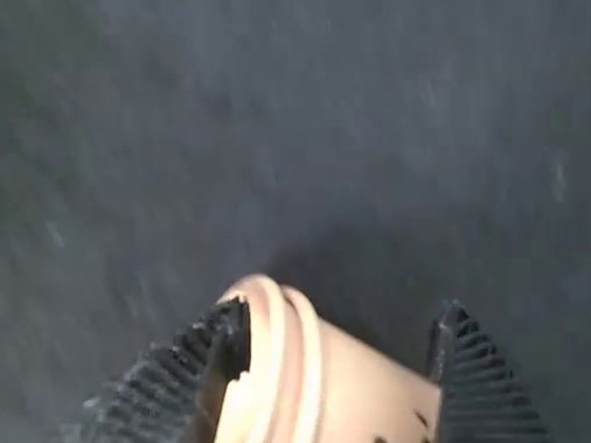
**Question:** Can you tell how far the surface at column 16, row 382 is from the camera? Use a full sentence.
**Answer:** Judging by eye, the surface at column 16, row 382 is 14.5 cm from the camera.

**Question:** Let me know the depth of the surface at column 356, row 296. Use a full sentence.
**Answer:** The image puts the surface at column 356, row 296 at a depth of 15.1 cm.

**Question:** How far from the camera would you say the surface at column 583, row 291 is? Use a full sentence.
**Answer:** The z-distance from the camera to the surface at column 583, row 291 is 15.7 cm.

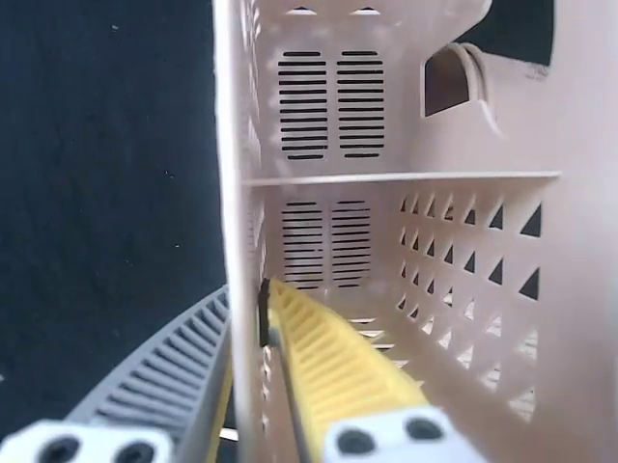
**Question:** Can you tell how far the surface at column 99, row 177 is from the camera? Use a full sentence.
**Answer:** Judging by eye, the surface at column 99, row 177 is 24.3 cm from the camera.

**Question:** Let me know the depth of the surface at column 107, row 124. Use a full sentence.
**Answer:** The image puts the surface at column 107, row 124 at a depth of 24.2 cm.

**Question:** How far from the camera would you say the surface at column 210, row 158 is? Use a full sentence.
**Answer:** The z-distance from the camera to the surface at column 210, row 158 is 24.0 cm.

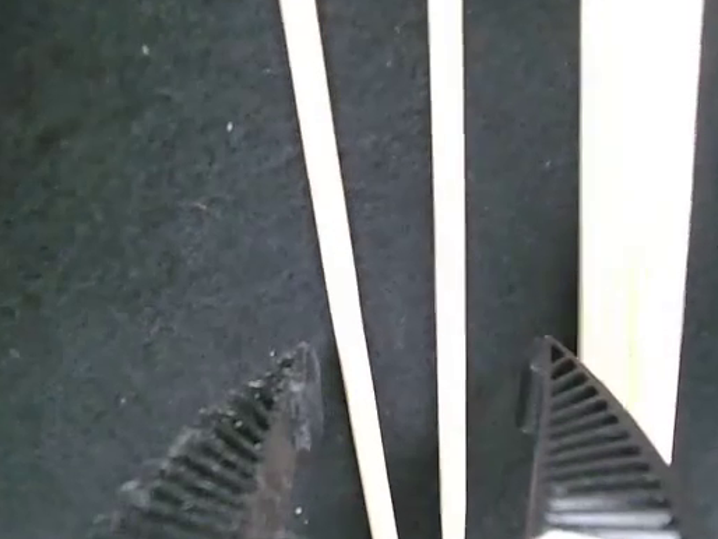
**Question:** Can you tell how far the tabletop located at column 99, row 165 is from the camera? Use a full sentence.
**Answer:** Judging by eye, the tabletop located at column 99, row 165 is 12.1 cm from the camera.

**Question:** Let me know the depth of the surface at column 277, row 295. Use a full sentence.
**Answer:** The image puts the surface at column 277, row 295 at a depth of 13.2 cm.

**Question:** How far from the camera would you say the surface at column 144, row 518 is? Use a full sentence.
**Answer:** The z-distance from the camera to the surface at column 144, row 518 is 8.5 cm.

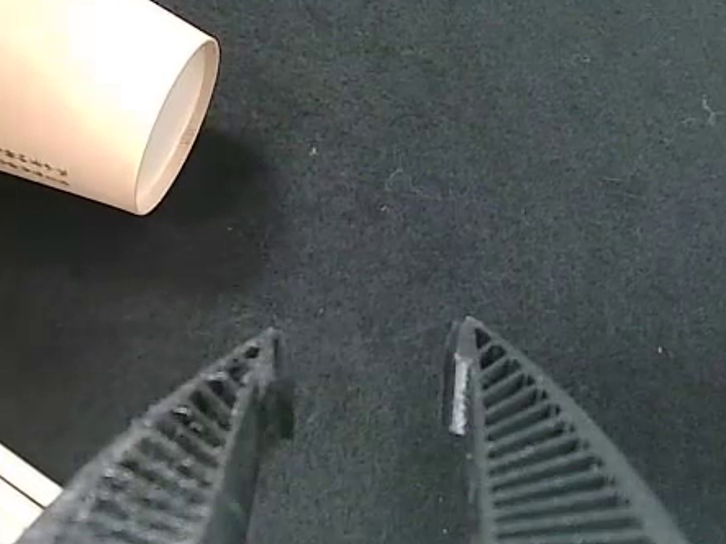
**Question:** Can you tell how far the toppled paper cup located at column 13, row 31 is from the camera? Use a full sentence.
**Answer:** Judging by eye, the toppled paper cup located at column 13, row 31 is 16.5 cm from the camera.

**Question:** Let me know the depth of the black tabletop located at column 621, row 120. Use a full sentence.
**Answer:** The image puts the black tabletop located at column 621, row 120 at a depth of 25.1 cm.

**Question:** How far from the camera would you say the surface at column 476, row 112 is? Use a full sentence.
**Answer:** The z-distance from the camera to the surface at column 476, row 112 is 24.7 cm.

